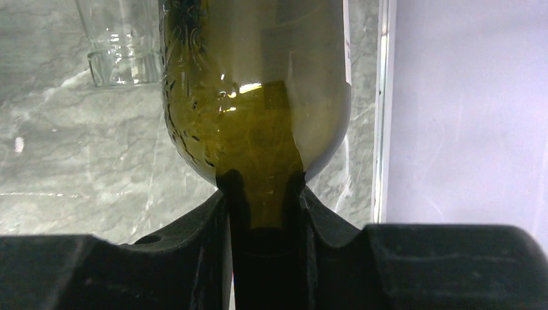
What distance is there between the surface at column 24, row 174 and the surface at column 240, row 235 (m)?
distance from the surface at column 24, row 174 to the surface at column 240, row 235 is roughly 0.134 m

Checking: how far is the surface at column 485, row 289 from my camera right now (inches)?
The surface at column 485, row 289 appears at a camera distance of 1.2 in.

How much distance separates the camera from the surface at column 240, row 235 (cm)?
The surface at column 240, row 235 sits 12.1 cm from the camera.

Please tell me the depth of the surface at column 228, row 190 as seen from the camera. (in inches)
The depth of the surface at column 228, row 190 is 4.7 in.

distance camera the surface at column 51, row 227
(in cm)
The camera sees the surface at column 51, row 227 at a depth of 16.5 cm.

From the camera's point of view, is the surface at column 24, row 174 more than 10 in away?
no

